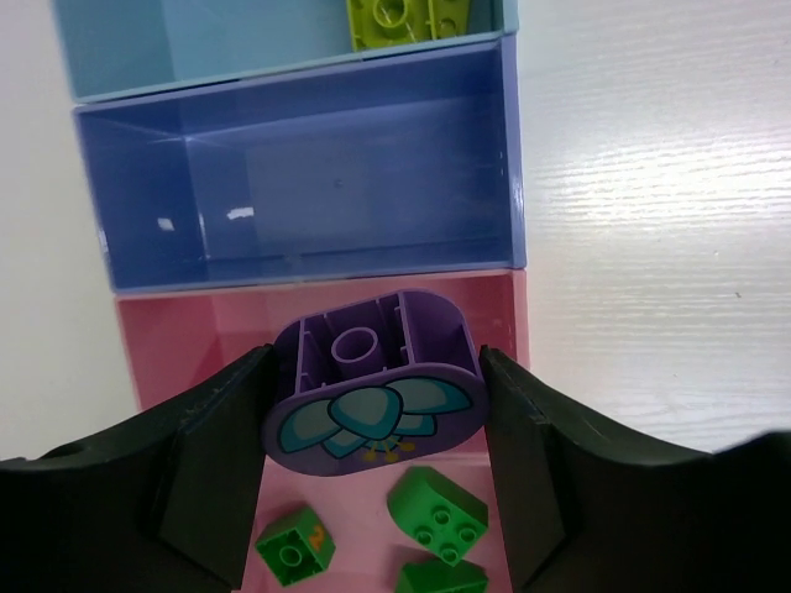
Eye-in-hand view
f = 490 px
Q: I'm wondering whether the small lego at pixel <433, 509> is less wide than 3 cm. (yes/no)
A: No.
